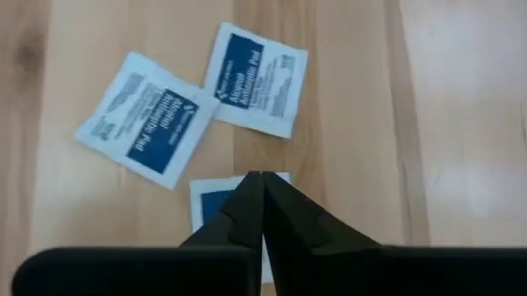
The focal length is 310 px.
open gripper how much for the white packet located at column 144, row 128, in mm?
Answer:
Roughly 48 mm.
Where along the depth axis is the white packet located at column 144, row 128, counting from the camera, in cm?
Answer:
Roughly 14 cm.
